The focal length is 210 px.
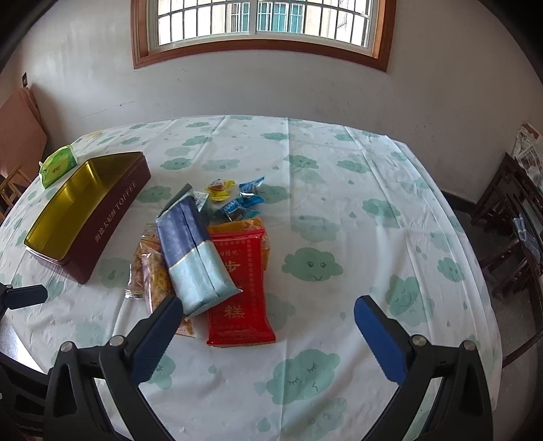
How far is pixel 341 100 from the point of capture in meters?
0.962

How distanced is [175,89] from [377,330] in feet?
4.702

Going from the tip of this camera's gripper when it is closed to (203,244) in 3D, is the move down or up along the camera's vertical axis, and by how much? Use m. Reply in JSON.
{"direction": "up", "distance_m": 0.028}

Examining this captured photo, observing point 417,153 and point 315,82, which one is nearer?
point 315,82

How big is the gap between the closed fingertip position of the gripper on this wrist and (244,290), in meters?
0.050

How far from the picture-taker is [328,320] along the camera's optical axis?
0.610 ft

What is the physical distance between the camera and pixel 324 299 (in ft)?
0.658

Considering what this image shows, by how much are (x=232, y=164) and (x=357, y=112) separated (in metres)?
1.061

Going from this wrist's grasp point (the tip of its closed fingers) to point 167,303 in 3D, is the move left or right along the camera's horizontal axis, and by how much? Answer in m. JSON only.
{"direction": "left", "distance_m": 0.050}

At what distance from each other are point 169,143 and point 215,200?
0.276 m

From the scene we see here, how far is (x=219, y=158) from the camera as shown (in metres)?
0.365

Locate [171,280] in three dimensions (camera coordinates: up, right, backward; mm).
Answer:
(-42, -87, -173)

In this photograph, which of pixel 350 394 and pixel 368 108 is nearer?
pixel 350 394

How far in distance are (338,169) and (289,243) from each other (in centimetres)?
20.5

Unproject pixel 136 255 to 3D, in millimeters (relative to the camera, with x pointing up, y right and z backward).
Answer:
(-24, -147, -201)

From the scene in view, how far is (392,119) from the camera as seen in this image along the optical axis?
972mm

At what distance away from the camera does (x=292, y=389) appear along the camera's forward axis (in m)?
0.142

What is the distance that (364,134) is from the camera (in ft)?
1.659

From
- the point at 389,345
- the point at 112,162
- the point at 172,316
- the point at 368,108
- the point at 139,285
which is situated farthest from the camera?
the point at 368,108

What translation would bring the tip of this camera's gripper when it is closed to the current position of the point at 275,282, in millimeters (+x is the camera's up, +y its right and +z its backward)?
(-14, 7, -82)

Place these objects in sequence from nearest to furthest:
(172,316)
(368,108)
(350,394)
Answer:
(172,316) → (350,394) → (368,108)

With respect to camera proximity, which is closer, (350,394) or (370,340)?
(370,340)

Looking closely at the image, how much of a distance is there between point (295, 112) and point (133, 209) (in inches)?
43.29

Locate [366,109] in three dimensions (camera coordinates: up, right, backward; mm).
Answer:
(740, 589, -969)

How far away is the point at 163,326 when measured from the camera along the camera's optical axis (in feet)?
0.260

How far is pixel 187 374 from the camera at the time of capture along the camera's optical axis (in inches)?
5.72

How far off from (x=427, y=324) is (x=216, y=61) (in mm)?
1356
